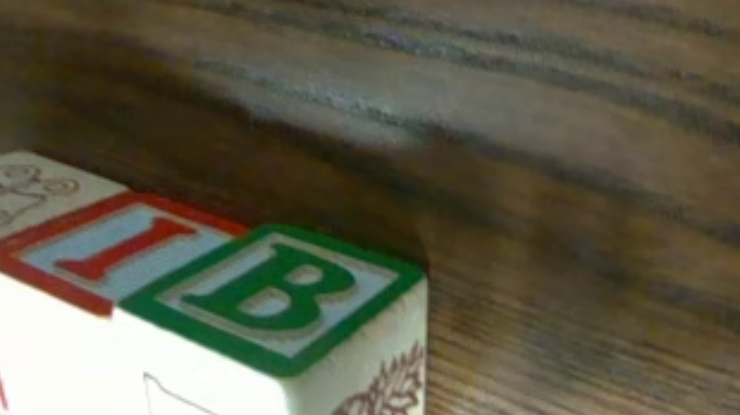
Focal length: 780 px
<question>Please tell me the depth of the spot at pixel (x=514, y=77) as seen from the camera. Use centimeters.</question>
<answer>9.2 cm</answer>
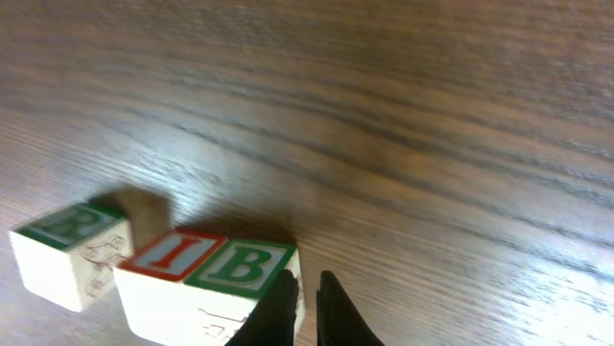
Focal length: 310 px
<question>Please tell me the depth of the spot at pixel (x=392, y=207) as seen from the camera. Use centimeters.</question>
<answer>9.8 cm</answer>
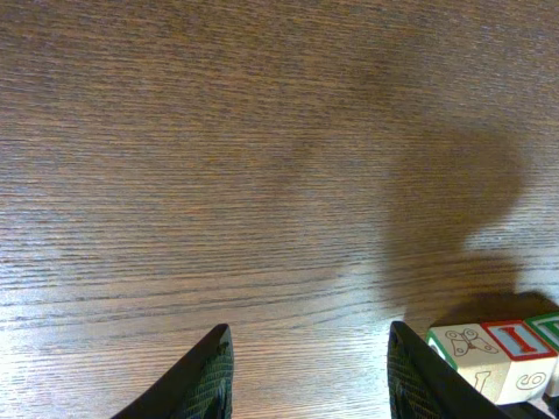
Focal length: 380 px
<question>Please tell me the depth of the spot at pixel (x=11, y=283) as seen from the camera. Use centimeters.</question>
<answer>16.0 cm</answer>
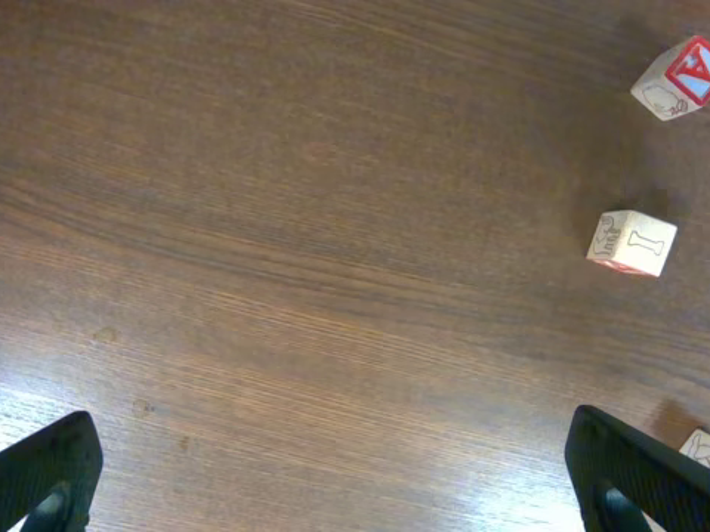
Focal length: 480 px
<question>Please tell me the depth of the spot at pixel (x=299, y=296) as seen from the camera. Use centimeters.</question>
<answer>30.0 cm</answer>
